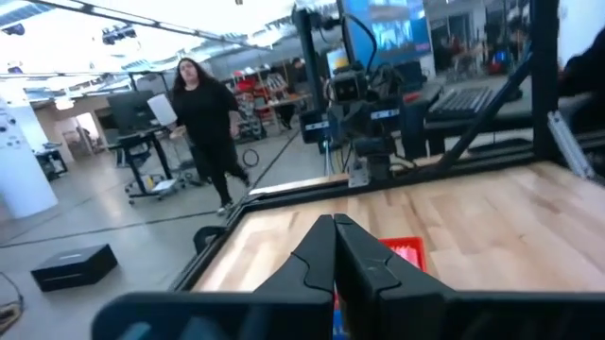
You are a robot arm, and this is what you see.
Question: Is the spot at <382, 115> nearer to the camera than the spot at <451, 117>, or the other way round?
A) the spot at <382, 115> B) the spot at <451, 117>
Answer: A

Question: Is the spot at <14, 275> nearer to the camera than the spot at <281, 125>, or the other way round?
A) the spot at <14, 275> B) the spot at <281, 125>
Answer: A

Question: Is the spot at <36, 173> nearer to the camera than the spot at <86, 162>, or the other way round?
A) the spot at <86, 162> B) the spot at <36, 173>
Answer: B

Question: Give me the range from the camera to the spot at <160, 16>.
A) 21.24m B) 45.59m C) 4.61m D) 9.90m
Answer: C

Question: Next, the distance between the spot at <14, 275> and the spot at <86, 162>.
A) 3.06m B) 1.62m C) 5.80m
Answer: A

